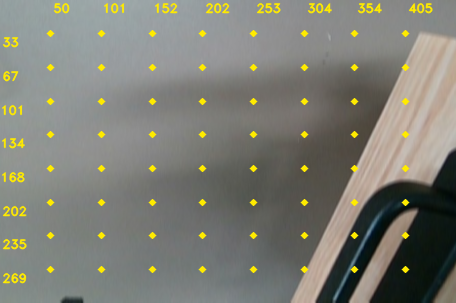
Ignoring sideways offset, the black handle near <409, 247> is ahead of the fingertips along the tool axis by 1.1 cm.
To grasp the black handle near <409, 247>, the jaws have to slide right.
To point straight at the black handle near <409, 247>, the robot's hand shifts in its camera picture up.
